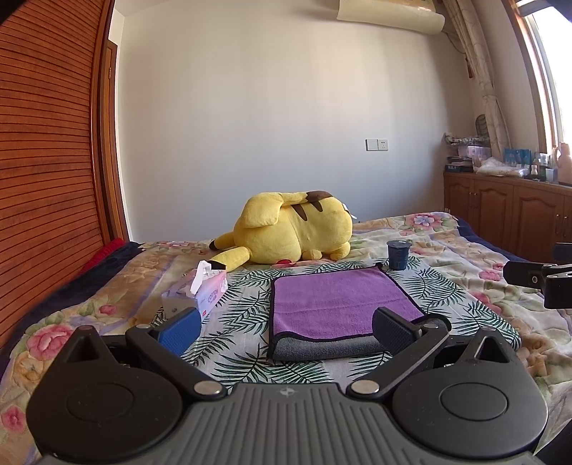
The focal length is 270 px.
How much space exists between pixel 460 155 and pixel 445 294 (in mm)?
1642

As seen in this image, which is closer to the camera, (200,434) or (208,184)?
(200,434)

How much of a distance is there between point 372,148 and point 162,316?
1.72 m

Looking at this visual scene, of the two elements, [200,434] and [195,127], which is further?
[195,127]

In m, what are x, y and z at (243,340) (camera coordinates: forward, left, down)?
(0.411, 0.073, 0.151)

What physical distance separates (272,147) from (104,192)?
1169mm

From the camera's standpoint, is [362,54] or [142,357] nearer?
[142,357]

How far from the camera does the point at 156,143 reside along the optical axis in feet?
5.38

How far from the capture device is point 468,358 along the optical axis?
0.07m

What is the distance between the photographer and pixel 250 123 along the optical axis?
1649mm

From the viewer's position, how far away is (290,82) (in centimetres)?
157.2

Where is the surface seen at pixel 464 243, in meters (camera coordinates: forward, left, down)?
(0.858, -0.674, -0.019)

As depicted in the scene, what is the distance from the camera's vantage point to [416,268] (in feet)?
2.14

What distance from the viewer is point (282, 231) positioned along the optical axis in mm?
799

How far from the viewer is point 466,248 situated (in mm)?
790

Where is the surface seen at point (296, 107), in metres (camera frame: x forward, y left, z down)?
(1.630, -0.050, -0.955)

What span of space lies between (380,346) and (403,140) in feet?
5.86

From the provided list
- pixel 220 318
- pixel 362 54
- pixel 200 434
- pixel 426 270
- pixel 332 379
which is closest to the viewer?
pixel 200 434

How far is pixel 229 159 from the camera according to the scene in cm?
171.4

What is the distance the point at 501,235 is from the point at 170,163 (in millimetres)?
2228

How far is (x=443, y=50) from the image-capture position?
4.801ft

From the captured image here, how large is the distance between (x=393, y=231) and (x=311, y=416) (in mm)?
1094

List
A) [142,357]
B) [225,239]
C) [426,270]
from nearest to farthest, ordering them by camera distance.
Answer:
[142,357]
[426,270]
[225,239]
